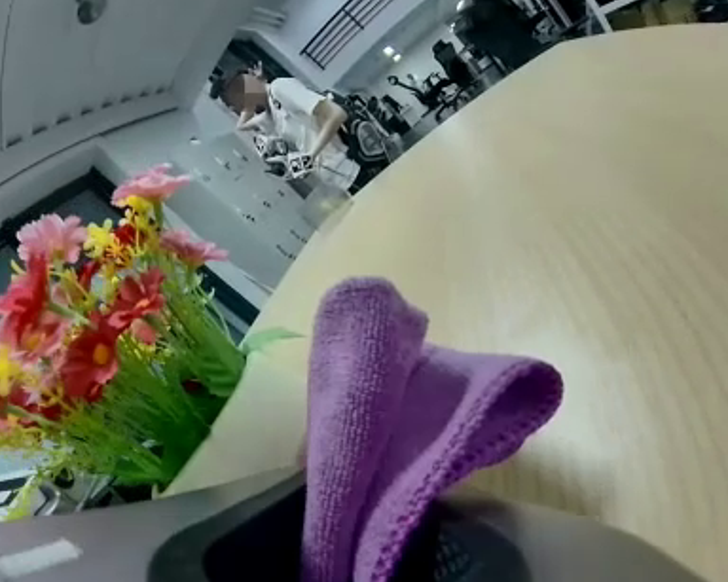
The distance from the camera to the point at (448,232) is 31cm.
Looking through the camera, the point at (565,300) is about 14cm away.
Measured in 3D, the distance from the point at (120,162) to the point at (565,300) is 313cm.
Along the camera's viewing axis, the point at (512,82) is 58cm out.
The distance from the camera to the point at (550,340) is 13cm.
Looking through the camera, the point at (120,162) is about 199cm away.
Along the camera's viewing axis, the point at (249,198) is 231cm out.
The camera is separated from the point at (243,156) by 250cm.
